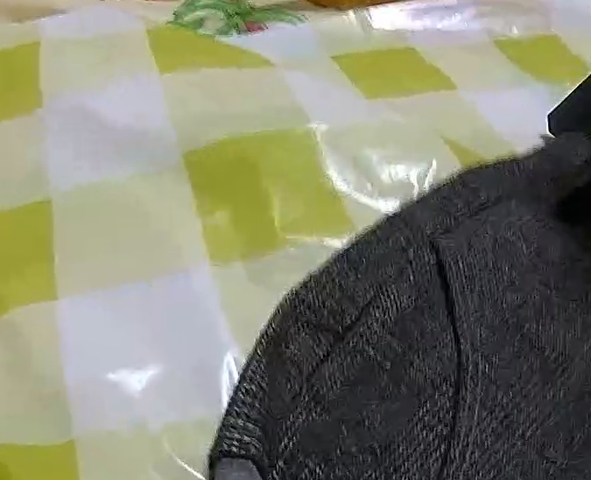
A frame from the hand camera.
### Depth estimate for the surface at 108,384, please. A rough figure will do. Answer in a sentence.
The surface at 108,384 has a depth from the camera of 19 centimetres.

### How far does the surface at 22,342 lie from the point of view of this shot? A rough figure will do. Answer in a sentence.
The surface at 22,342 lies at roughly 20 centimetres from the camera.

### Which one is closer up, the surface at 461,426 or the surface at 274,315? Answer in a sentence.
Comparing the surface at 461,426 with the surface at 274,315, the nearer to the camera is the surface at 461,426.

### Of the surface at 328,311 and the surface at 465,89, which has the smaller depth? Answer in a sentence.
Of the surface at 465,89 and the surface at 328,311, the one nearer the lens is the surface at 328,311.

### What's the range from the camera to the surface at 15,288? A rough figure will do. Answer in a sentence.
The picture puts the surface at 15,288 at a depth of 22 centimetres.

